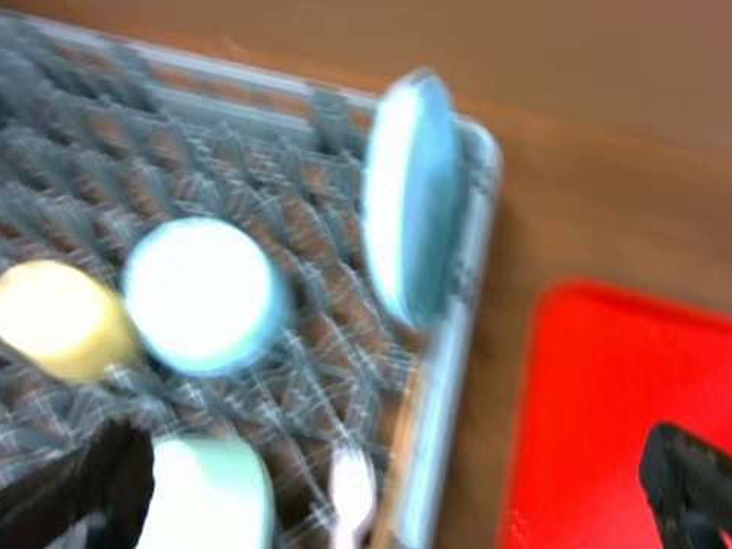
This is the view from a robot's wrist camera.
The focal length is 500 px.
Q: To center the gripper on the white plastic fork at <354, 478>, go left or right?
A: Left
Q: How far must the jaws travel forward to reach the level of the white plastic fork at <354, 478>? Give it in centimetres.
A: Approximately 16.8 cm
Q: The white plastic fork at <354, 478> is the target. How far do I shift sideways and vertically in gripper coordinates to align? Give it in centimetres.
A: 2.8 cm to the left and 19.6 cm down
